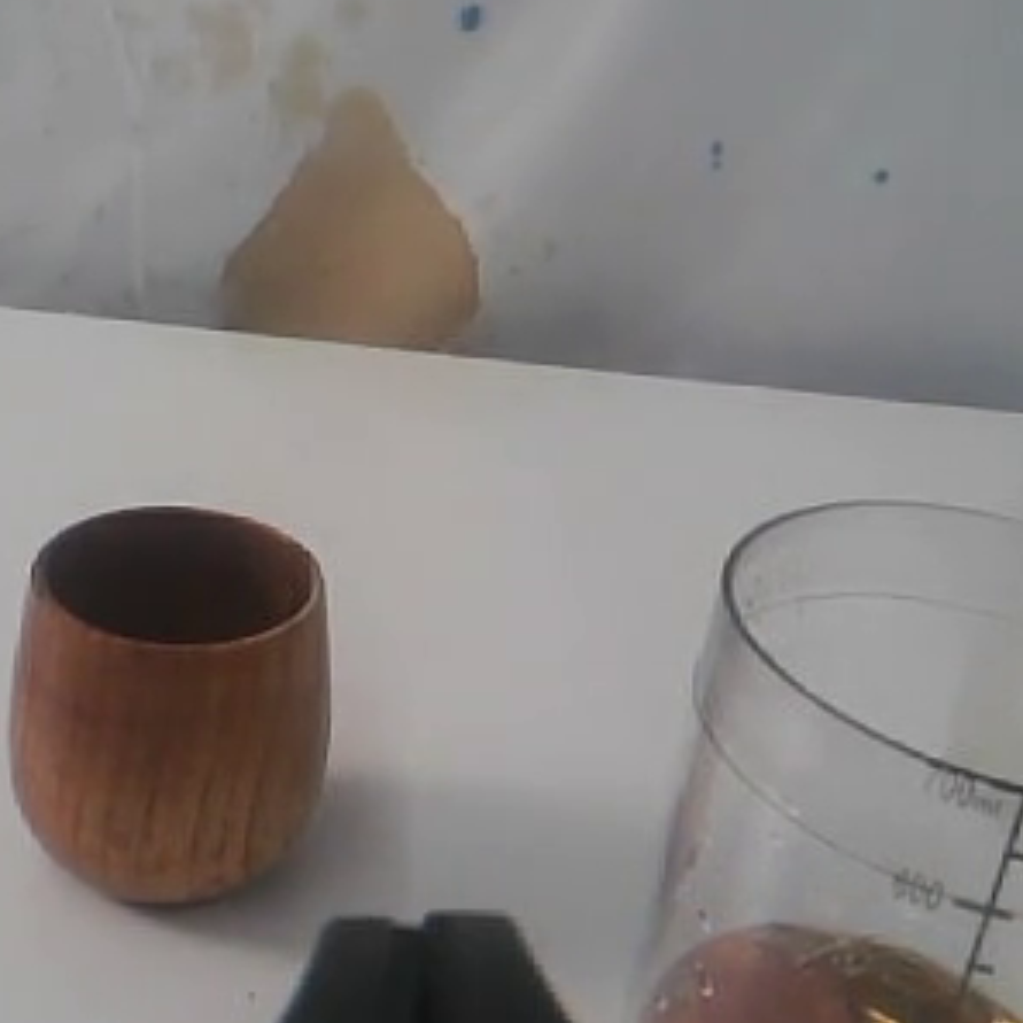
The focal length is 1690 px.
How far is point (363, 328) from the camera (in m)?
0.759
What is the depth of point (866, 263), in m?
0.745
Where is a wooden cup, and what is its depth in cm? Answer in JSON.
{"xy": [170, 669], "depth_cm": 34.3}
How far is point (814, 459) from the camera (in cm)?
69.4
